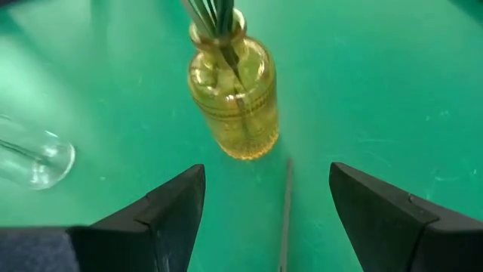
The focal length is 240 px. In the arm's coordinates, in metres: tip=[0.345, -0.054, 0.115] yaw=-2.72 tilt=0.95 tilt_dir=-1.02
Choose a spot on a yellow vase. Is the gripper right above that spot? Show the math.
Yellow vase: pixel (234, 89)
Going straight down, the gripper lands at: (276, 229)
Error right in the image ≈ -0.016 m
Error up in the image ≈ 0.061 m
Image right, in the arm's axes = (cos(yaw), sin(yaw)) = (cos(-2.72), sin(-2.72)) = (-0.912, -0.409)
Image up, in the arm's axes = (-sin(yaw), cos(yaw)) = (0.409, -0.912)
Move = error right · image right + error up · image up = -0.016 · (-0.912, -0.409) + 0.061 · (0.409, -0.912) = (0.040, -0.049) m
Goal = tip + move = (0.345, -0.054) + (0.040, -0.049) = (0.385, -0.103) m
Length of the move = √(0.040² + (-0.049)²) = 0.063 m
Lined up (within 0.02 m)? 0.063 ≥ 0.02, so no
